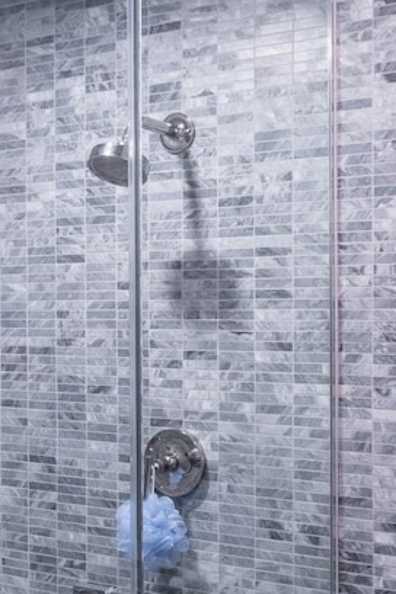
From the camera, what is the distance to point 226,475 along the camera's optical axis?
2.08m

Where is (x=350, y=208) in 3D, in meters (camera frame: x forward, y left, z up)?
(2.30, -0.38, 0.22)

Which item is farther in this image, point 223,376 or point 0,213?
point 223,376

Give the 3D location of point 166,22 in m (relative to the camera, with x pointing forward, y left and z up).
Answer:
(1.82, 0.06, 0.53)

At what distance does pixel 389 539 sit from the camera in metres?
2.22

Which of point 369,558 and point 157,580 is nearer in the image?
point 157,580

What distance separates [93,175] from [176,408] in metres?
0.55

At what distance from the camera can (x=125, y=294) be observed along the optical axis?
1635 mm

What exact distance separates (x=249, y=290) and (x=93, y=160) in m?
0.66

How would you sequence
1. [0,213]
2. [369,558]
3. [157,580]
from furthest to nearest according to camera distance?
[369,558], [157,580], [0,213]

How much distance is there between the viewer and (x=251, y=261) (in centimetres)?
213

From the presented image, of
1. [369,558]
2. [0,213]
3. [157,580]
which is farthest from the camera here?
[369,558]

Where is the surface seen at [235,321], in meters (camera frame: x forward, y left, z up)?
(2.09, -0.08, -0.05)

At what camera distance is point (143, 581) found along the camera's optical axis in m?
1.68

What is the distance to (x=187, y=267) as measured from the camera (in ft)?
6.35

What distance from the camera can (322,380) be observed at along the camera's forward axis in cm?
228

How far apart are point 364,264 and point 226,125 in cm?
50

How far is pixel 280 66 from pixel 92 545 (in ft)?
3.91

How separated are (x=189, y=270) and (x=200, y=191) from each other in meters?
0.17

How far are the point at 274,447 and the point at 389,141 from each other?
0.78 metres

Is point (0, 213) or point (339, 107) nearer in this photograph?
point (0, 213)

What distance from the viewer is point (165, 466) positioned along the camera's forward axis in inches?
74.2

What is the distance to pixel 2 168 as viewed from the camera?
1414 millimetres
